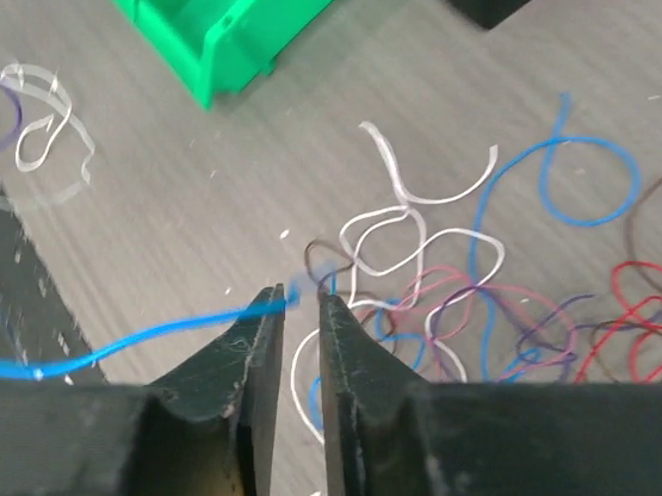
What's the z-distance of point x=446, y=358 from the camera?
0.347 m
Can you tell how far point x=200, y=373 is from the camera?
0.084 m
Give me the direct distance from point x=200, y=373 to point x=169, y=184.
0.364 m
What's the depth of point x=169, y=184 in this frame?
0.422 m
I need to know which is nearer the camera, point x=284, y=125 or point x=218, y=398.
Point x=218, y=398
